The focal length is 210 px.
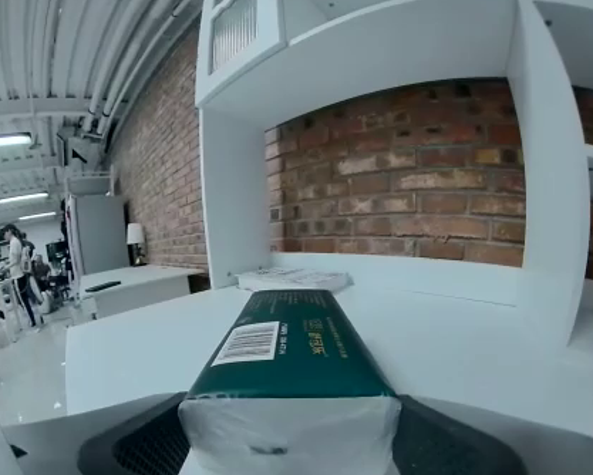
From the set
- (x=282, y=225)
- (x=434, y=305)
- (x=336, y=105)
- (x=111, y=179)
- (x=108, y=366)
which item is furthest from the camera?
(x=111, y=179)

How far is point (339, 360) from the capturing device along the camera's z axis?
7.7cm

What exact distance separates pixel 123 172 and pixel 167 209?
147.9cm

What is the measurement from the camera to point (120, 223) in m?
1.921

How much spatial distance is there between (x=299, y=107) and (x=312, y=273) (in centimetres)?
47.8

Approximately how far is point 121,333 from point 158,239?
1.501 m

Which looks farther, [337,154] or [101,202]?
[101,202]

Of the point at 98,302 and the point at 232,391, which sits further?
the point at 98,302

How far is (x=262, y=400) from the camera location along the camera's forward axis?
0.054m

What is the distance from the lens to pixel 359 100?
0.608m

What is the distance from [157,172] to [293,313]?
181.0 cm

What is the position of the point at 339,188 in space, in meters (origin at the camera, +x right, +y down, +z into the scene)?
(0.129, -0.151, 0.660)

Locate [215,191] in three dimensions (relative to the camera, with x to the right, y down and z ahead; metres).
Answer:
(-0.216, -0.131, 0.568)

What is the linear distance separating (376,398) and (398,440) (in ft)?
0.082

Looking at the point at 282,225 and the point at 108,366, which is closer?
the point at 108,366

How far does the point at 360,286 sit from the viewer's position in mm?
531

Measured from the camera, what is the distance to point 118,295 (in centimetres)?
73.2

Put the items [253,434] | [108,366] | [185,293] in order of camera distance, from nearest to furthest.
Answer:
[253,434]
[108,366]
[185,293]

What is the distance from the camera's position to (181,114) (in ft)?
4.016

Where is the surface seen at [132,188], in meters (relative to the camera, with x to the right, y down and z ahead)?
(-1.631, -0.578, 1.893)

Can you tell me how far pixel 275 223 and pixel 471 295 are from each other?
2.136ft

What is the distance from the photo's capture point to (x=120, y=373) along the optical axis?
0.543ft

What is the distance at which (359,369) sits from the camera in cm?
7.2
